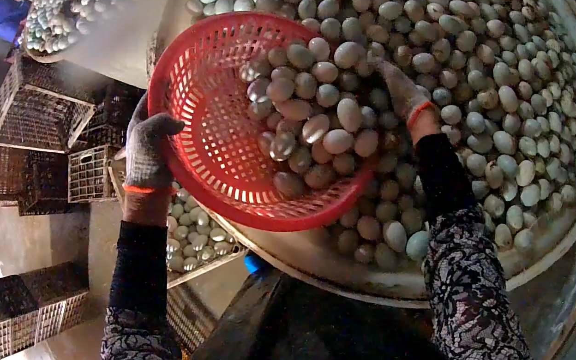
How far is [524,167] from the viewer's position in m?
0.407

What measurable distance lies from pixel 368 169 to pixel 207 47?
13.82 inches

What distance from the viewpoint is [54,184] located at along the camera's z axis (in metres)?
1.326

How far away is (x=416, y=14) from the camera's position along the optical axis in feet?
1.583

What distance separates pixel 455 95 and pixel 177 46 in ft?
1.679

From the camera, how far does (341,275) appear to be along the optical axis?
43.8cm

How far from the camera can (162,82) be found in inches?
13.87

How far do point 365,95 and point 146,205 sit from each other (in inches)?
15.52

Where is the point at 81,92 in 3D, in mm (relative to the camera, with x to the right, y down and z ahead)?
(-893, -416, 956)

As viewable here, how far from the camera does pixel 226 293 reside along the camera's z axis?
4.445ft

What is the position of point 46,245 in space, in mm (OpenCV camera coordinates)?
(-1994, 472, 1649)

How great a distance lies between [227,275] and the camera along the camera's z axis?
1360 millimetres

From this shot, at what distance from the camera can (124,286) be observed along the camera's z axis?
29.2cm

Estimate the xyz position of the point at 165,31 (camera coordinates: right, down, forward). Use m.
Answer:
(-0.261, -0.335, 0.517)

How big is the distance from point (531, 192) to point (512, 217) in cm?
6.6

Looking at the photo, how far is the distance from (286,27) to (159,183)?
1.214ft

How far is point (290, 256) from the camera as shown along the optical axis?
46.0 centimetres
